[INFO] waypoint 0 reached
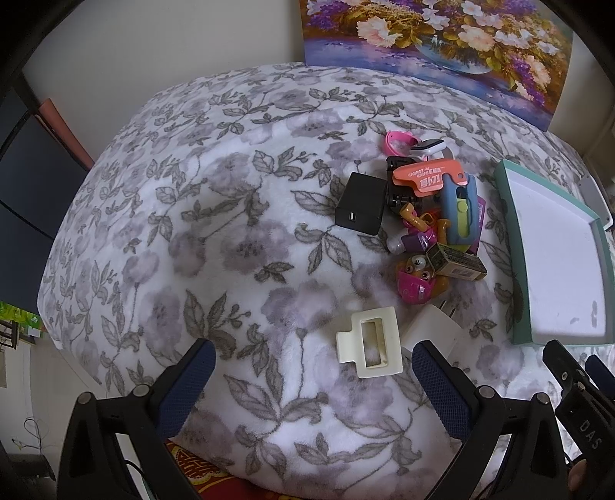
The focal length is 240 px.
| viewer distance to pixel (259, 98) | 33.3 cm. |
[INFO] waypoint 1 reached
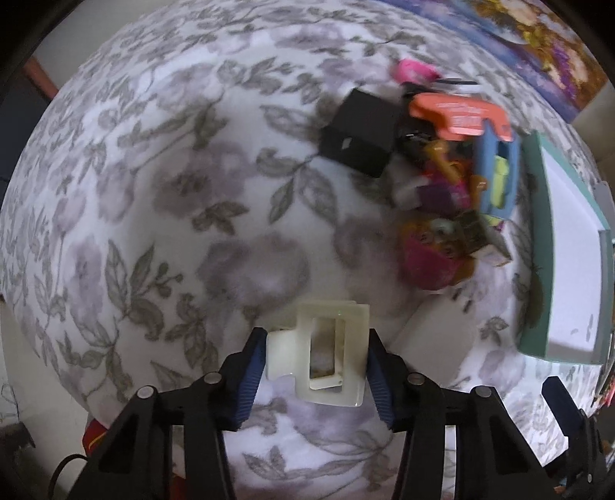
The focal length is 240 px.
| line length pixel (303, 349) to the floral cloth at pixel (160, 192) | 14.0 cm. |
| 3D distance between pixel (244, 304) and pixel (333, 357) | 5.8 cm. |
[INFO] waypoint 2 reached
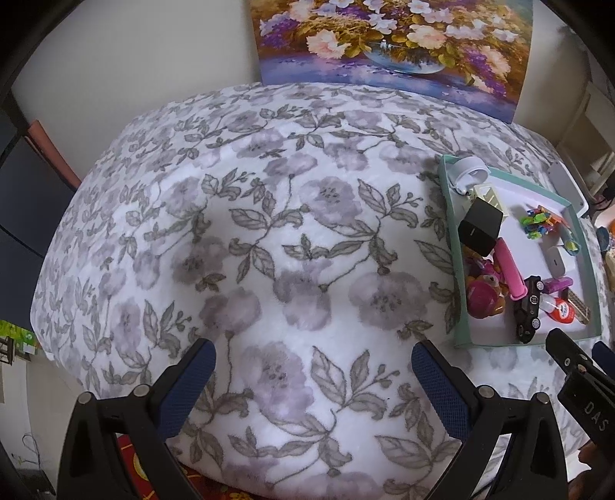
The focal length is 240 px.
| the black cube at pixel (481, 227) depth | 18.0 cm. |
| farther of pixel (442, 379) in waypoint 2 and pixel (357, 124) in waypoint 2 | Pixel (357, 124) in waypoint 2. |
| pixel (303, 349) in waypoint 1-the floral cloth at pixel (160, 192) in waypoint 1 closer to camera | Pixel (303, 349) in waypoint 1. |
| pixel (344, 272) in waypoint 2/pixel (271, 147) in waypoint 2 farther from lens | Pixel (271, 147) in waypoint 2. |
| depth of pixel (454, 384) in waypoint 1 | 13.1 cm. |
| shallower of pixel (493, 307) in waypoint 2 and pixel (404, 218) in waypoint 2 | Pixel (493, 307) in waypoint 2. |
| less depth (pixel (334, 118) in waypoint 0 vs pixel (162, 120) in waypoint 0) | Pixel (334, 118) in waypoint 0. |
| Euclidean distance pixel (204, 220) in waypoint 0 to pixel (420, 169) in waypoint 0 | 23.3 cm. |
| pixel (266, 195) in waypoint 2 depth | 27.4 cm. |
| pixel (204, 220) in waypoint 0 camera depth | 24.7 cm. |
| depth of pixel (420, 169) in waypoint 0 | 18.4 cm. |
